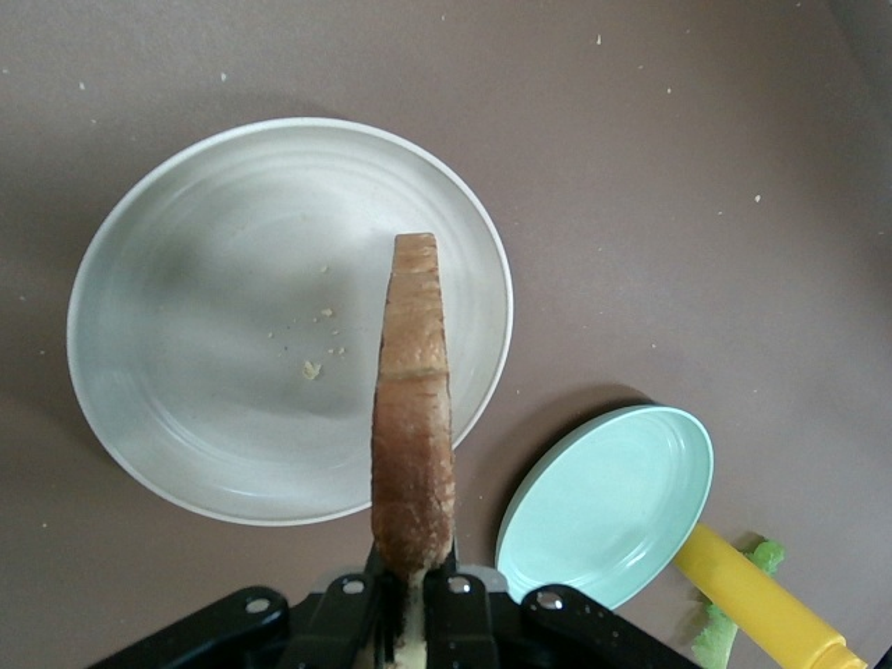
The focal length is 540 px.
To pick up the slice near <414, 420>, how wide is it across (mm)? No need to be exact. Roughly 17 mm
Which one is more distant from the lens: the slice near <414, 420> or the plate near <211, 350>? The plate
